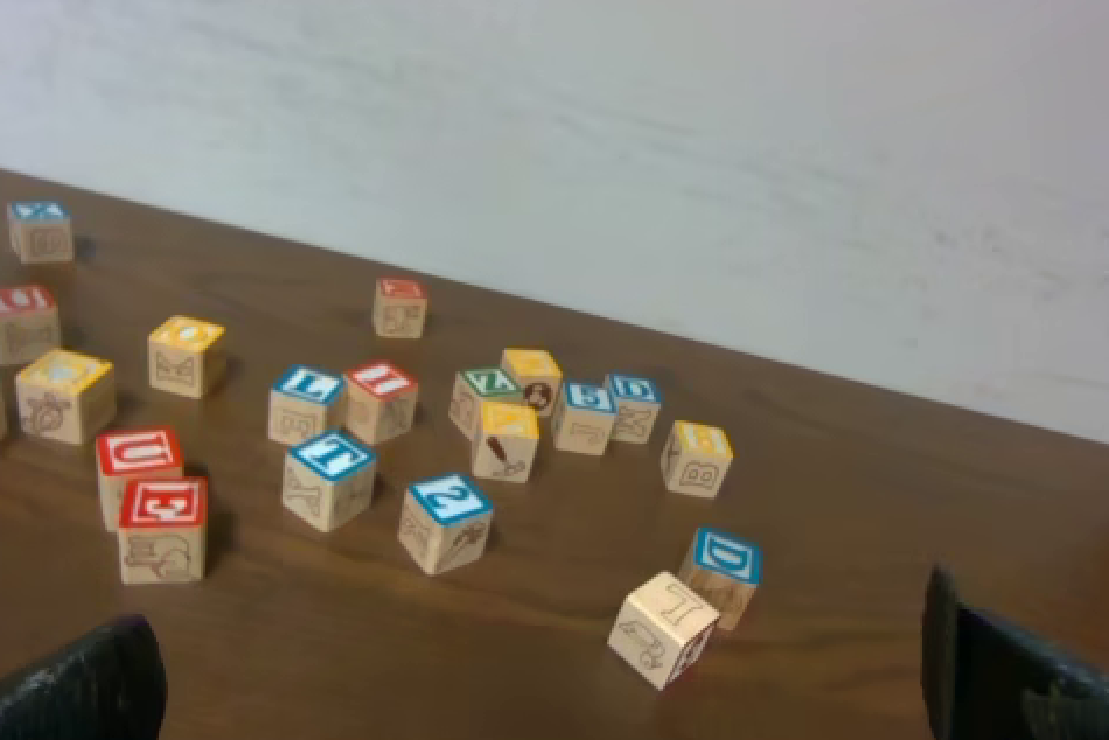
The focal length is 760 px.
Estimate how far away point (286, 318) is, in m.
0.504
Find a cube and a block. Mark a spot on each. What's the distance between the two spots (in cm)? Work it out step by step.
Cube: pixel (447, 507), depth ~ 33.3 cm
Block: pixel (666, 622), depth ~ 30.6 cm
Offset in the image plane ~ 10.1 cm
Depth offset = 33.3 - 30.6 = 2.7 cm
Straight-line distance = sqrt(offset in the image plane**2 + depth offset**2) = sqrt(10.1**2 + 2.7**2) = 10.5 cm
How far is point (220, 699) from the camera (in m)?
0.265
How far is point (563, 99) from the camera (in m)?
0.550
